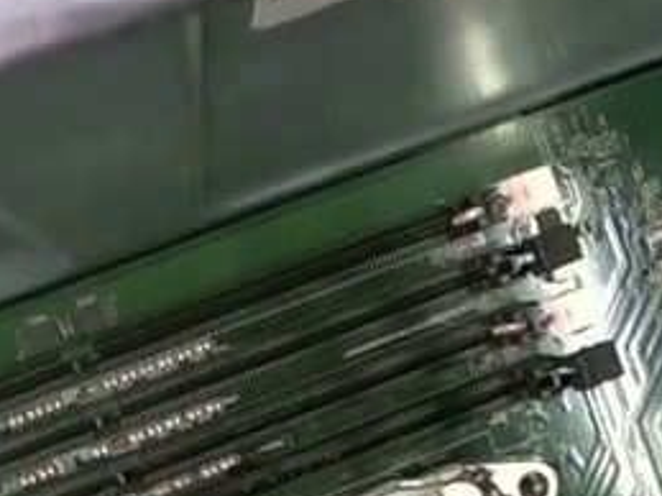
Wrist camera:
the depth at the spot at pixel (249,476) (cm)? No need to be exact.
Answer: about 17 centimetres
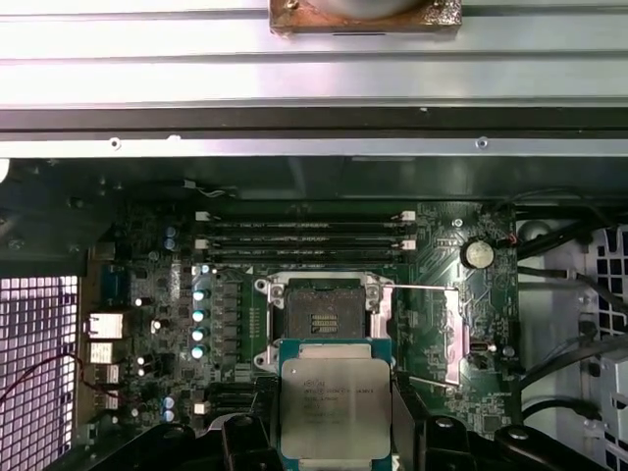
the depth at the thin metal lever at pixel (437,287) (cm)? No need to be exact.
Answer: about 29 centimetres
